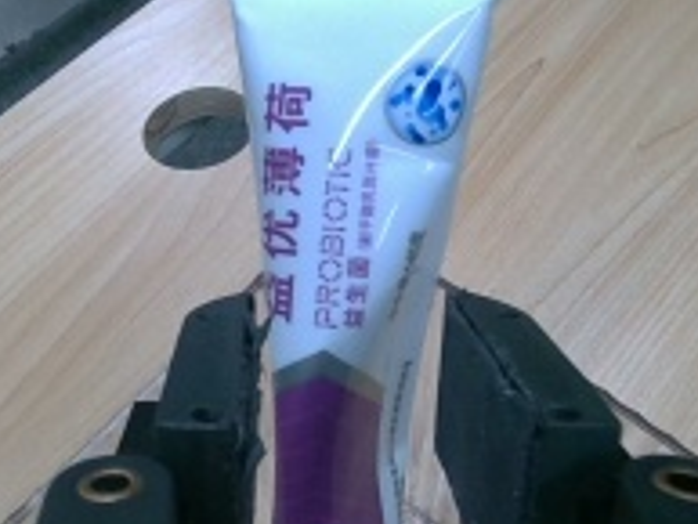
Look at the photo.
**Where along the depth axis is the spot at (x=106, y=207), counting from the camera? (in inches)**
About 12.3 inches

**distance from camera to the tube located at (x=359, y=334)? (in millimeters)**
About 109 millimeters

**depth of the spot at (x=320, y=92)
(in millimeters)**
About 99 millimeters

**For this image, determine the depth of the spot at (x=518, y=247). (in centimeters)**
About 29.0 centimeters

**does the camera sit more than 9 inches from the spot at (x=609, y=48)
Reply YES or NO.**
YES

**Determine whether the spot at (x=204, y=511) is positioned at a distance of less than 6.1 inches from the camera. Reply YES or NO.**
YES

